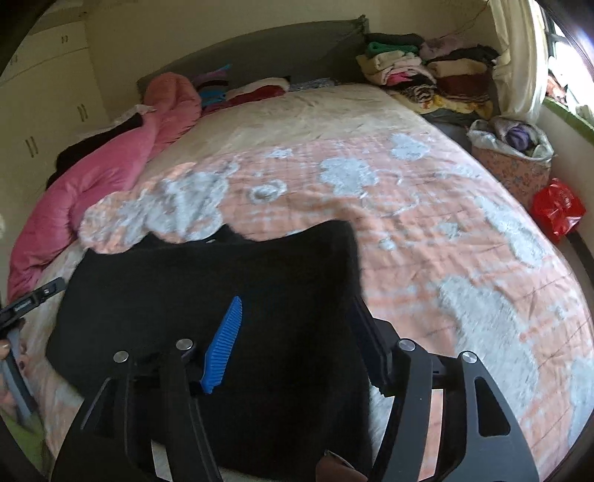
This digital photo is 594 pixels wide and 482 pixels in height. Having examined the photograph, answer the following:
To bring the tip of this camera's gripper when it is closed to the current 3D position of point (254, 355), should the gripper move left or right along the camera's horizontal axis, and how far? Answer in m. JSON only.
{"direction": "left", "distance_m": 0.032}

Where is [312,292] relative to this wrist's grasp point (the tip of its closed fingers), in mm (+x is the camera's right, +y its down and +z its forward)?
(13, 3, 53)

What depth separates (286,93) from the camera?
1308 millimetres

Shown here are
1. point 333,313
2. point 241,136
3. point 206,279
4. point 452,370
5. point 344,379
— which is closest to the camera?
point 452,370

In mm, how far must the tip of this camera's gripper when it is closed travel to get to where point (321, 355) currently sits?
46

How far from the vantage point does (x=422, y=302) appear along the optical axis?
177mm

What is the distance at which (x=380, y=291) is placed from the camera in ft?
0.639

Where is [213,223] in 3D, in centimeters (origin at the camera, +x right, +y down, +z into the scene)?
(-12.1, -3.0, 32.3)

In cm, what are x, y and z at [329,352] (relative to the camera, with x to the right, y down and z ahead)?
(2.3, 7.4, 14.2)

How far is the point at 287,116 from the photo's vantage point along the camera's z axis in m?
0.776

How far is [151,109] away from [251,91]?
737mm

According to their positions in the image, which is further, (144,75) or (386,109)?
(144,75)

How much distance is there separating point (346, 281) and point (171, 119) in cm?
127.8

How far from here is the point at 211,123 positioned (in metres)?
1.011

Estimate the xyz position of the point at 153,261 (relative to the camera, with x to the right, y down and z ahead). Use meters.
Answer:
(-0.187, 0.025, 0.259)

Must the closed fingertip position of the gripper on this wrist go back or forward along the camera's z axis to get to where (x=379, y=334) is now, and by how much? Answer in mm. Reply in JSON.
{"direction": "back", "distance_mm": 48}

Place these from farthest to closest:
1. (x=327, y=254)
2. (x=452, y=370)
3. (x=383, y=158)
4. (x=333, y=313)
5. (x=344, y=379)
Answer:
1. (x=383, y=158)
2. (x=327, y=254)
3. (x=333, y=313)
4. (x=344, y=379)
5. (x=452, y=370)

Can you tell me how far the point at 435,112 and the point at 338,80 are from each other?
0.806 m

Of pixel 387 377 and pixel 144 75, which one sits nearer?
pixel 387 377

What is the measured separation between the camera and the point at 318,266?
19.7 centimetres

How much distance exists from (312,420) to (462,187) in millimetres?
367

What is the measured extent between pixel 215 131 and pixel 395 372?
0.995 meters

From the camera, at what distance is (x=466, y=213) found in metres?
0.241

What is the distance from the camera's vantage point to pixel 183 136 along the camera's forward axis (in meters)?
0.978

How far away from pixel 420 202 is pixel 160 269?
1.153 feet

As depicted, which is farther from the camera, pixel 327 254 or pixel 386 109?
pixel 386 109

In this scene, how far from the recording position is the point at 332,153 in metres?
0.443
